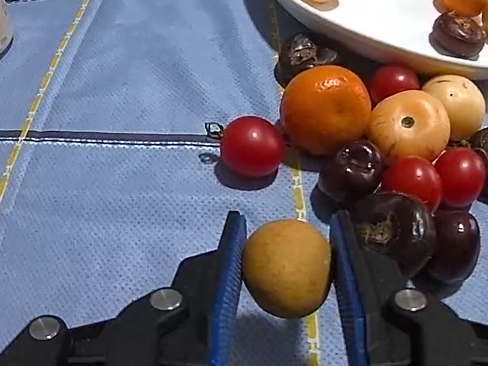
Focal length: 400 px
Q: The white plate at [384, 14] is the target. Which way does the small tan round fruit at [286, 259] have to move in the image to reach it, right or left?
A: Right.
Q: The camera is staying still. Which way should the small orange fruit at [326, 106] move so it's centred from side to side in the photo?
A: Left.
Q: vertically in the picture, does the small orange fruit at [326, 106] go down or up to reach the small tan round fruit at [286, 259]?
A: Down.
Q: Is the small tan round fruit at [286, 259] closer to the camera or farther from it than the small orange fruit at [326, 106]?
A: Closer.
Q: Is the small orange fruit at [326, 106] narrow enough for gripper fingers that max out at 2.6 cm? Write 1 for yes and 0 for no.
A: 0
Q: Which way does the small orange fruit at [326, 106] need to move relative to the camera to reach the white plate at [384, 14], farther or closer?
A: Farther.
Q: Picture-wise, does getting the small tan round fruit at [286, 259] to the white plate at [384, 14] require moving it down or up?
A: Up.
